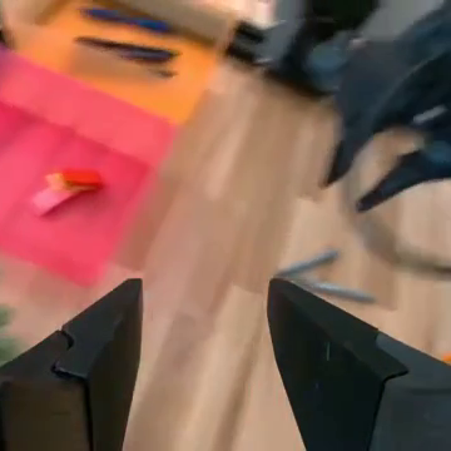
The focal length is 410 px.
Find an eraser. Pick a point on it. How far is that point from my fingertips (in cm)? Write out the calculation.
Where the fingertips would meet: pixel (213, 300), depth ≈ 11.0 cm
Eraser: pixel (68, 186), depth ≈ 41.4 cm
Forward = object depth - fingertip depth = 41.4 - 11.0 = 30.4 cm
Right of the fingertips ≈ -11.9 cm
Down from the fingertips ≈ -6.3 cm
Straight-line distance = √(forward² + right² + down²) = √(30.4² + (-11.9)² + (-6.3)²) = 33.2 cm
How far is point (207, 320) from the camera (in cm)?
38.8
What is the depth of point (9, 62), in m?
0.434
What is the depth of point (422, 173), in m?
0.322
